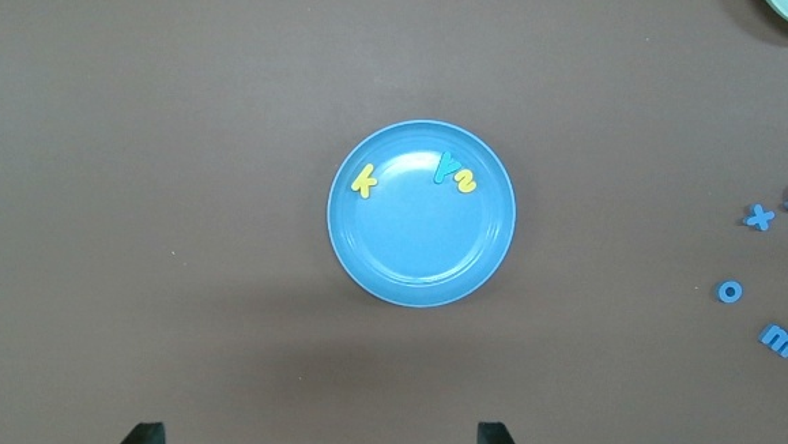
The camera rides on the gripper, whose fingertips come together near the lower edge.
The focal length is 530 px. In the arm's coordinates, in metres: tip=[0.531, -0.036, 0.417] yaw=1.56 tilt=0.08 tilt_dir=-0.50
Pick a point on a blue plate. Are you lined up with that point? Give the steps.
Blue plate: pixel (414, 245)
Where the gripper would land: (360, 233)
Gap right in the picture ≈ 0.057 m
Gap up in the picture ≈ -0.015 m
Picture right, in the arm's axes = (cos(yaw), sin(yaw)) = (cos(1.56), sin(1.56)) = (0.011, 1.000)
Picture up, in the arm's axes = (-sin(yaw), cos(yaw)) = (-1.000, 0.011)
Move = gap right × picture right + gap up × picture up = 0.057 × (0.011, 1.000) + (-0.015) × (-1.000, 0.011) = (0.016, 0.057) m
Goal = tip + move = (0.531, -0.036) + (0.016, 0.057) = (0.547, 0.021) m
Distance to move = √(0.016² + 0.057²) = 0.059 m
Lined up (within 0.02 m)? 0.059 ≥ 0.02, so no
